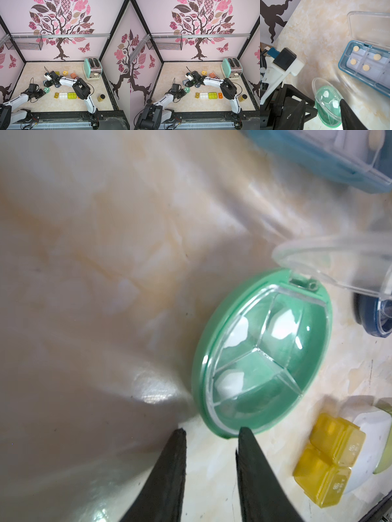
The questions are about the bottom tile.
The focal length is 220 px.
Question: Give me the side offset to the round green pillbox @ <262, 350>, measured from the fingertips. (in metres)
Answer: right: 0.025 metres

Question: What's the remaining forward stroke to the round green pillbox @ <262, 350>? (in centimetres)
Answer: 2.2 centimetres

